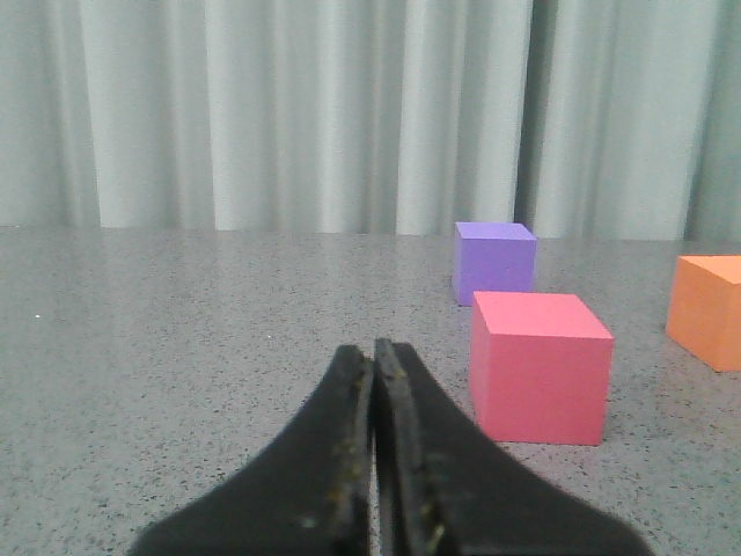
How wide do my fingers need to spread to hold the pink-red cube at (541, 348)? (in inches) No need to be exact. Digits only.
3
Find the distance between the orange cube at (703, 321) and the camera. (in inches) No need to be exact. Digits only.
15
Which of the purple cube at (494, 251) and the pink-red cube at (541, 348) is at the front, depth-wise?
pink-red cube
